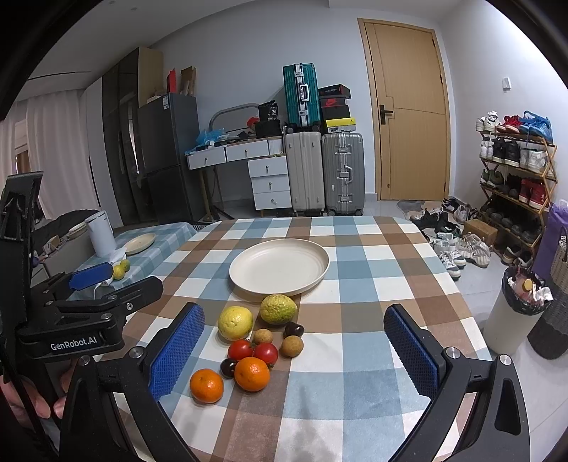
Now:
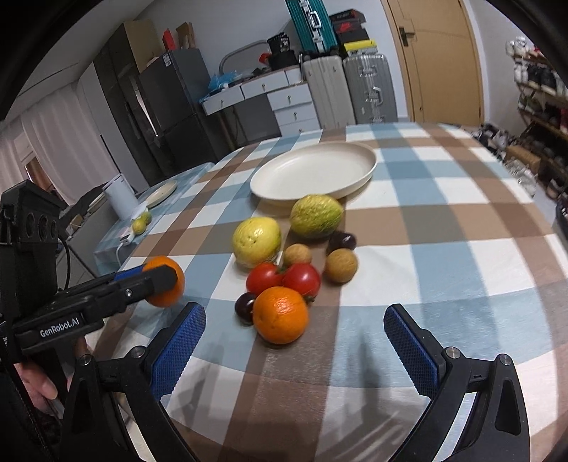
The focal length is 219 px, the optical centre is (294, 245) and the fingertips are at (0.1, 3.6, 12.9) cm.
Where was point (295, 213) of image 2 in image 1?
[264, 307]
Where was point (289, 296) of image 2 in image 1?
[259, 363]
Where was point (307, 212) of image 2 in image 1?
[272, 308]
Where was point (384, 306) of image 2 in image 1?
[319, 373]
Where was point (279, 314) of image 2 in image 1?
[253, 373]
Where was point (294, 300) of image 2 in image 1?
[262, 366]
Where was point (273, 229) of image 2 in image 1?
[248, 317]
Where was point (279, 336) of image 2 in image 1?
[252, 386]
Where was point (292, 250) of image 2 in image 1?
[260, 333]
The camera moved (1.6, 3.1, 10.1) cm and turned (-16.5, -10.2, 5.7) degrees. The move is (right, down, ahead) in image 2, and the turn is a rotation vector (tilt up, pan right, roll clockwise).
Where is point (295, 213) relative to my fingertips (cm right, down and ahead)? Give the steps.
Match in image 1: (264, 307)
Lens distortion: too large to triangulate
Depth ≈ 21.1 cm
Right of the camera = (x − centre x) × depth ÷ focal length = (295 − 294) × 21.1 ÷ 219 = 0.1 cm
Down from the camera = (y − centre y) × depth ÷ focal length = (213 − 245) × 21.1 ÷ 219 = -3.1 cm
From the fingertips = (right, down, depth) − fingertips = (0.1, -3.1, 21.1) − (0.1, 3.6, 12.9) = (0.0, -6.7, 8.2) cm
Between the fingers? no
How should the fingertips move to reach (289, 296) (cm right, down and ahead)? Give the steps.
Match in image 1: (259, 363)
Lens distortion: too large to triangulate
Depth ≈ 14.4 cm
Right of the camera = (x − centre x) × depth ÷ focal length = (289 − 294) × 14.4 ÷ 219 = -0.3 cm
Down from the camera = (y − centre y) × depth ÷ focal length = (296 − 245) × 14.4 ÷ 219 = 3.4 cm
From the fingertips = (right, down, depth) − fingertips = (-0.3, 3.4, 14.4) − (0.1, 3.6, 12.9) = (-0.4, -0.2, 1.5) cm
Between the fingers? maybe
